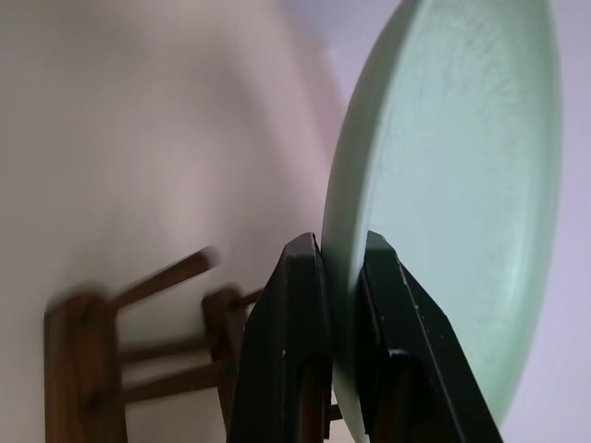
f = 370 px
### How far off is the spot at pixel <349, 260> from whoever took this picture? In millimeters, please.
approximately 71 mm

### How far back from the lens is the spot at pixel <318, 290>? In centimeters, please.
approximately 6.7 cm

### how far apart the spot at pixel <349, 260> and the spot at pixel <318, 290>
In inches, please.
approximately 0.4 in

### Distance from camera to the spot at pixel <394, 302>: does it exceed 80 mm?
nope

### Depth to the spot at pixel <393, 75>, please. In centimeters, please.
approximately 7.5 cm

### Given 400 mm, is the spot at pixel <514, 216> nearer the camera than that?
yep

